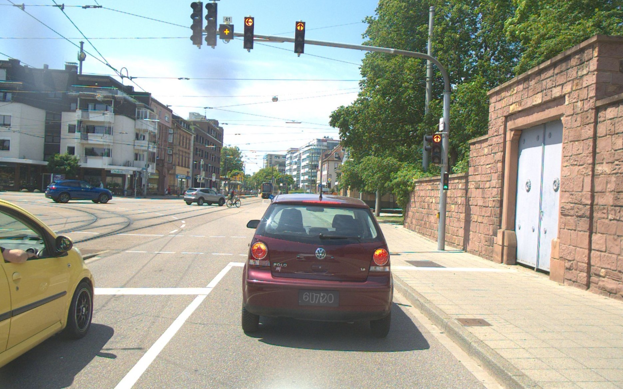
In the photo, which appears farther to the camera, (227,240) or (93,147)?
(93,147)

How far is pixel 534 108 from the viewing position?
1096 cm

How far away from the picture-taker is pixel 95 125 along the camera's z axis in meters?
70.3

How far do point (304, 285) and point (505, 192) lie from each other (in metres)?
8.40

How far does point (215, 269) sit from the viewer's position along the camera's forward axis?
10071 mm

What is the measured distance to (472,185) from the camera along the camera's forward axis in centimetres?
1461

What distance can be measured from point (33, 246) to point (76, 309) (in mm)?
743

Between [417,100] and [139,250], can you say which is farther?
[417,100]

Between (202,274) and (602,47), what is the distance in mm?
7504

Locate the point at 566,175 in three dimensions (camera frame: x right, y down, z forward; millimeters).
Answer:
(4472, -323, 9396)

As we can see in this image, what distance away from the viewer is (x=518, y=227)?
12.0m

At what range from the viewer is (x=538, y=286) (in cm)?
871

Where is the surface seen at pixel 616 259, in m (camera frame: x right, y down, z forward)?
(4.49, 0.91, 7.90)

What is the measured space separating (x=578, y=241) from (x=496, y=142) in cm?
441

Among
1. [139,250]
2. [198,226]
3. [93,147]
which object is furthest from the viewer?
[93,147]

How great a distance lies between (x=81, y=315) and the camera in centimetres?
531

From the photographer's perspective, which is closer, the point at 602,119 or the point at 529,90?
the point at 602,119

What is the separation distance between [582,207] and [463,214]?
6.65 meters

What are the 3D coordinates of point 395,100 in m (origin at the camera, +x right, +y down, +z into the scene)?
(3.90, -4.14, 24.80)

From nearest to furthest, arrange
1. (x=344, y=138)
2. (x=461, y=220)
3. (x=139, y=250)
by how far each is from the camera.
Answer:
(x=139, y=250) → (x=461, y=220) → (x=344, y=138)

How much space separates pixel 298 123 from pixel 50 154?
34.9 metres

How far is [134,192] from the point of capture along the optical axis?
6981 centimetres

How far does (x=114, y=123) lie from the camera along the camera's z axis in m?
70.4
